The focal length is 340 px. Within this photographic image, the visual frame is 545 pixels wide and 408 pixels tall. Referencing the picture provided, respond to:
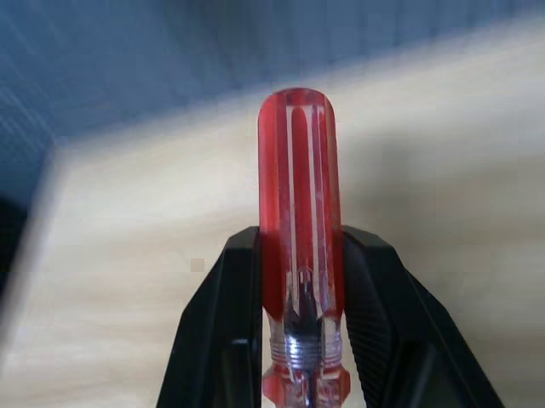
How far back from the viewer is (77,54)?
264mm

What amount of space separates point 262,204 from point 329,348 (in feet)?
0.14

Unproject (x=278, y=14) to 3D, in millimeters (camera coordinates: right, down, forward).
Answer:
(3, -135, 235)

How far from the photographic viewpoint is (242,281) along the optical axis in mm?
71

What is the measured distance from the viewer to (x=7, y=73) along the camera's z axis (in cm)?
28.3

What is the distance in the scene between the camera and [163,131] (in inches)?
12.30

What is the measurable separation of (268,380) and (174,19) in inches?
9.64

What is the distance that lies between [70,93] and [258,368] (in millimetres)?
326

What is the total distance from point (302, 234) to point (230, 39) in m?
0.22

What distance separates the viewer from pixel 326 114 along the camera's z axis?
0.324 ft

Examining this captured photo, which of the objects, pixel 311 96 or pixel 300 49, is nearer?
pixel 311 96

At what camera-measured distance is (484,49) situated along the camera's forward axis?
24.0 centimetres

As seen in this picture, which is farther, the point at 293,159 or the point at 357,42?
the point at 357,42

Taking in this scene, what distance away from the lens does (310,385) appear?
8.2cm

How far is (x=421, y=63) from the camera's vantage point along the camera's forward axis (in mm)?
252

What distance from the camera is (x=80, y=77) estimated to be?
0.931ft

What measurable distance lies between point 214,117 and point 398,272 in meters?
0.26

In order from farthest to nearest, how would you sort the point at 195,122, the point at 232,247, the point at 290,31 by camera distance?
the point at 195,122
the point at 290,31
the point at 232,247

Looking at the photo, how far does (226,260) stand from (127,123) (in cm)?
30.0

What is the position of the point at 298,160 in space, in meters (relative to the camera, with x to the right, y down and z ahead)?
(0.007, -0.012, 0.091)

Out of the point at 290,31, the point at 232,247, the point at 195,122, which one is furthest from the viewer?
the point at 195,122

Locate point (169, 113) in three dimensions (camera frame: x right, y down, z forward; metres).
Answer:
(-0.099, -0.087, 0.317)
